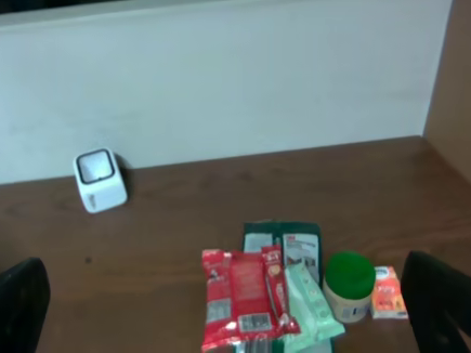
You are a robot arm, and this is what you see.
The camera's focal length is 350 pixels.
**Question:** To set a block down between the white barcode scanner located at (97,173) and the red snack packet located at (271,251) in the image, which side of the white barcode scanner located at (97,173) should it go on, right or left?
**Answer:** right

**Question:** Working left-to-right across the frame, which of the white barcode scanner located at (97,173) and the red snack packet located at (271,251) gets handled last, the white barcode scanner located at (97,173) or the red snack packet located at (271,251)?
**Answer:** the red snack packet

